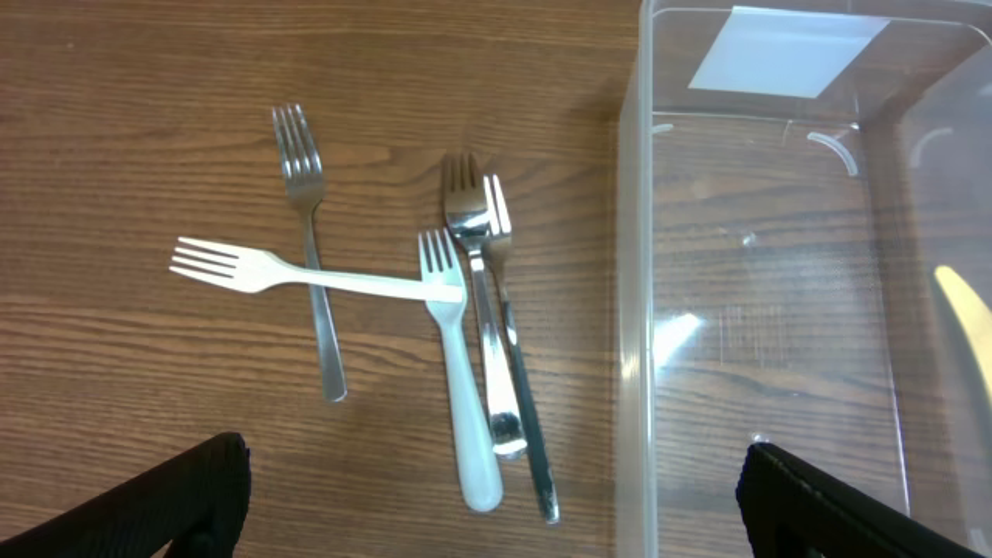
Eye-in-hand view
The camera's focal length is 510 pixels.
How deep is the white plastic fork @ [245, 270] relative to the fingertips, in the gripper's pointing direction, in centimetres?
Roughly 20.5 centimetres ahead of the tips.
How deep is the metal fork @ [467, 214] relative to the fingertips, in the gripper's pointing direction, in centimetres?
Roughly 22.3 centimetres ahead of the tips.
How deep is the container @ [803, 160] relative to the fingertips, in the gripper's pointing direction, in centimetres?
Roughly 25.9 centimetres ahead of the tips.
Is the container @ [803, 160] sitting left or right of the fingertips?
Easy: right.
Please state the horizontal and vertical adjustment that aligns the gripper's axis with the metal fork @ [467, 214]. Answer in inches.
It's 0.7 inches left and 1.1 inches down.
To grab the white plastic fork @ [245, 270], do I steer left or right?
From what I can see, left.
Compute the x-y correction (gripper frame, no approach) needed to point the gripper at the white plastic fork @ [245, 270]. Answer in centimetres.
Shift 15.3 centimetres left and 5.6 centimetres down.
